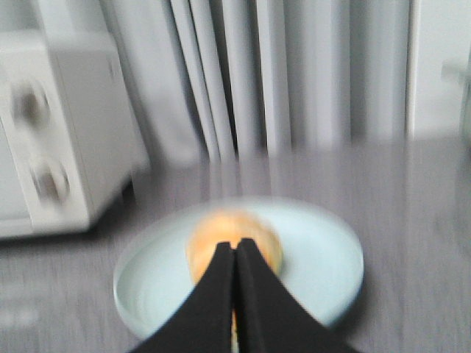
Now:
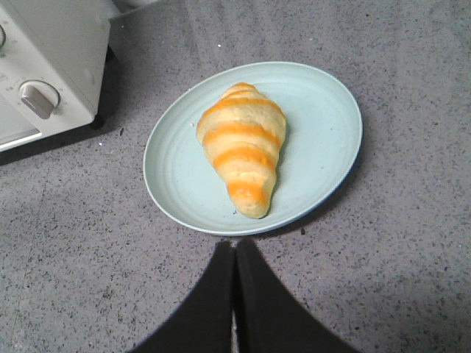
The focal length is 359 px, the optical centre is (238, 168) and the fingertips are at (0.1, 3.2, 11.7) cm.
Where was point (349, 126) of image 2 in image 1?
[349, 269]
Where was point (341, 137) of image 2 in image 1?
[339, 279]
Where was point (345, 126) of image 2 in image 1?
[345, 269]
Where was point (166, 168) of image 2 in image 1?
[142, 285]
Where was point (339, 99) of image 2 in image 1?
[341, 244]
